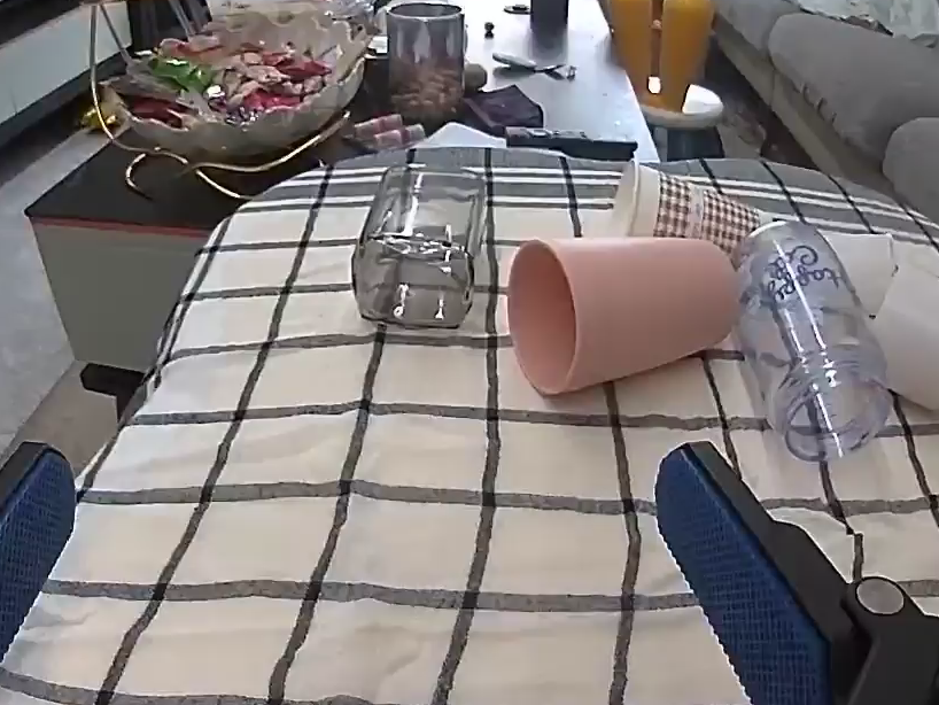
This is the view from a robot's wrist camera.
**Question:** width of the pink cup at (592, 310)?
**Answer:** 6.4 centimeters.

